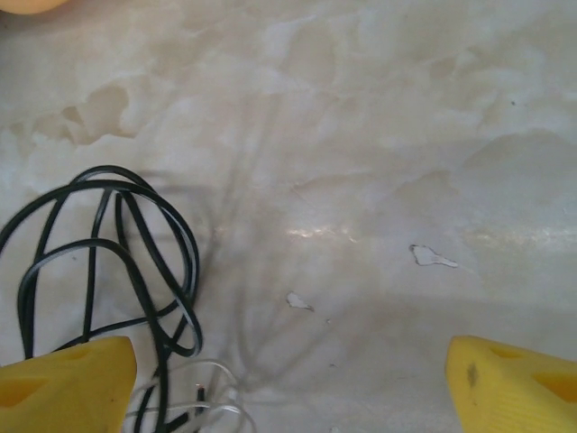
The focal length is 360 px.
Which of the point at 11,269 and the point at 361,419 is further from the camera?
the point at 11,269

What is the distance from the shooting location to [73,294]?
0.17 metres

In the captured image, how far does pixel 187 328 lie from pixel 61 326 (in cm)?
7.2

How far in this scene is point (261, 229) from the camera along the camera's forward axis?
0.14 m

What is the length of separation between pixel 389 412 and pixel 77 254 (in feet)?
0.51

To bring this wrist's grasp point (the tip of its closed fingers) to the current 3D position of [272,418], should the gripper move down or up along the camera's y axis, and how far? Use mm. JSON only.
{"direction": "down", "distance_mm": 45}

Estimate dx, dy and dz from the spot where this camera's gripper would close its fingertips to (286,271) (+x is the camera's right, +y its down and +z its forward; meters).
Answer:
(-0.002, -0.015, 0.049)

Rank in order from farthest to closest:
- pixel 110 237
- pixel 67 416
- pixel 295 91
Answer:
1. pixel 110 237
2. pixel 295 91
3. pixel 67 416

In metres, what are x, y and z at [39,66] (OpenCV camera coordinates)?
(-0.128, -0.079, 0.180)

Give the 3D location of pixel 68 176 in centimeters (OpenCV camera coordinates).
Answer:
(-10.9, -2.2, 17.4)

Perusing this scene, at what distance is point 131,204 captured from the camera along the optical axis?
153 millimetres

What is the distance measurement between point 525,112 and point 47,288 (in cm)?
22.2

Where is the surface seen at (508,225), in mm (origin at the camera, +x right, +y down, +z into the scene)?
(75, 2, 119)

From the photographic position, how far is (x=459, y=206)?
0.12 m

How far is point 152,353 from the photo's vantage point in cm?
16.0

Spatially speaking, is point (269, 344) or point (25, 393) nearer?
point (25, 393)

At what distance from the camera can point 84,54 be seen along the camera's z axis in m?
0.17

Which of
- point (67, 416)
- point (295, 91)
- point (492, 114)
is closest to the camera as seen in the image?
point (67, 416)

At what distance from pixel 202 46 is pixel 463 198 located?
0.12m

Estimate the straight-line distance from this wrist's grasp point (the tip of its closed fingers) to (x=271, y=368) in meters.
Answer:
0.06

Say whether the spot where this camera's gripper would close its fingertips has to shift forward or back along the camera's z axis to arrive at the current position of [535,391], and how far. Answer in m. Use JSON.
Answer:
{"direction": "back", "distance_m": 0.030}

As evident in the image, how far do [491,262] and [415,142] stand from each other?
1.96 inches

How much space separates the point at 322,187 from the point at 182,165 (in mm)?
63

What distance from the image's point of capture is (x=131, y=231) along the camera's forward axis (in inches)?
6.42

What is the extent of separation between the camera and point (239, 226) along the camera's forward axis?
5.82 inches

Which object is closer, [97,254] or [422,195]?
[422,195]

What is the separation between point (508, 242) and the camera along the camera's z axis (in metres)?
0.12
